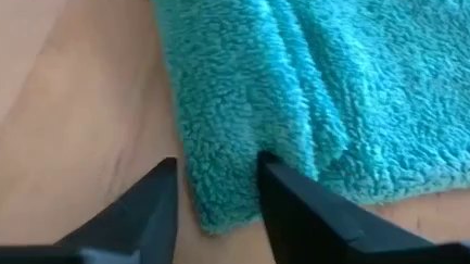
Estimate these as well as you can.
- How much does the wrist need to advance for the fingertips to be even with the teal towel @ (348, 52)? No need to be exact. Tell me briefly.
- About 0.03 m.
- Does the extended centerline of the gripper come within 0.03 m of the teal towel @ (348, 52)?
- No
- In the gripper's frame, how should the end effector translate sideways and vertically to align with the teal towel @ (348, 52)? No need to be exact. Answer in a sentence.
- The gripper should go 0.05 m to the right and 0.03 m up.
